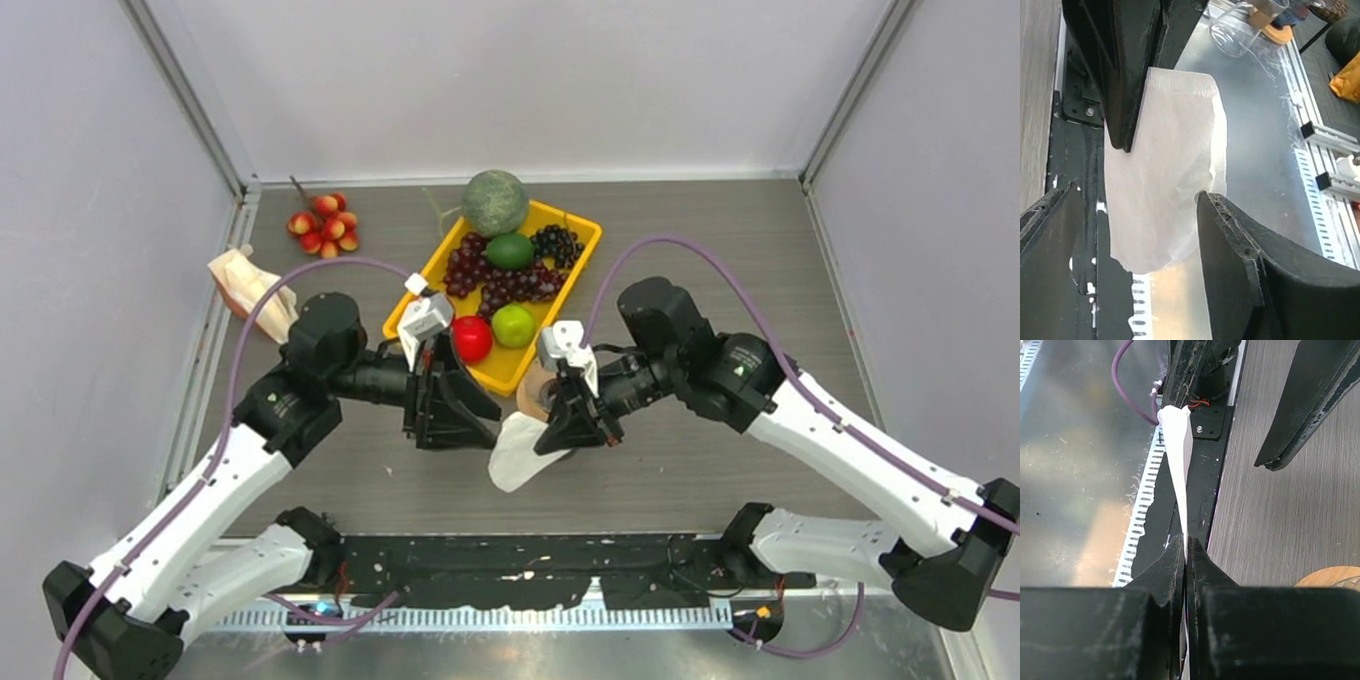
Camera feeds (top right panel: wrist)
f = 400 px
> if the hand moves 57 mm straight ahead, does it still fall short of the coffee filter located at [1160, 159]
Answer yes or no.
no
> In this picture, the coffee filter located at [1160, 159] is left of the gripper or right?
It's right for the coffee filter located at [1160, 159].
